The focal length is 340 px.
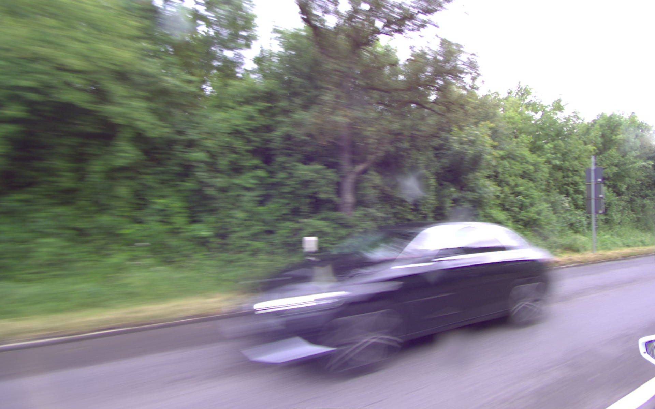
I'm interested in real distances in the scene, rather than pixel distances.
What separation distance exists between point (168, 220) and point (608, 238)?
20812 millimetres

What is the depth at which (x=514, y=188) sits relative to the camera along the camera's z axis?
55.1 feet

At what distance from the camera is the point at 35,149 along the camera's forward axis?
797 cm

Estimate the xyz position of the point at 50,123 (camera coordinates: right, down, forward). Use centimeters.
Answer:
(-657, -189, 790)

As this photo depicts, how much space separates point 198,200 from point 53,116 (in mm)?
3693

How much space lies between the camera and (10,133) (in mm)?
6778

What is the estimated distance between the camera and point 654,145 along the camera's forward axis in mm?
28311

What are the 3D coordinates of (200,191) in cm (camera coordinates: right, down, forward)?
(-346, -41, 899)

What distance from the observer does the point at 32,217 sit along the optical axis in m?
7.20

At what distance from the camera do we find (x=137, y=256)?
7881 mm

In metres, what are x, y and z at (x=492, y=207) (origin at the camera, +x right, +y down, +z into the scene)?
(7.48, 0.04, 15.51)

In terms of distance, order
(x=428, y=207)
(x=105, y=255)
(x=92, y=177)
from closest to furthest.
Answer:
(x=105, y=255)
(x=92, y=177)
(x=428, y=207)

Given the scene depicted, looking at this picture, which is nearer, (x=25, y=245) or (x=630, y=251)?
(x=25, y=245)

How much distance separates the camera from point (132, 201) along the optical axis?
29.0 feet

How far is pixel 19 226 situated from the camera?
7223 mm

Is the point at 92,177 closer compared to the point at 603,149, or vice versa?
the point at 92,177

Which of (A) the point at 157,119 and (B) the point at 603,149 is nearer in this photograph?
(A) the point at 157,119

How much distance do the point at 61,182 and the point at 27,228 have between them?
108 cm

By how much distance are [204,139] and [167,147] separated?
1.14 meters

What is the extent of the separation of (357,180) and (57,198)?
799 centimetres

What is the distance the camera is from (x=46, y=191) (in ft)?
24.9

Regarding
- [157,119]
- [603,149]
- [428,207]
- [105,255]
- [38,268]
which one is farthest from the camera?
[603,149]

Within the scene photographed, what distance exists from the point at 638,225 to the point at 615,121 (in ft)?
25.5
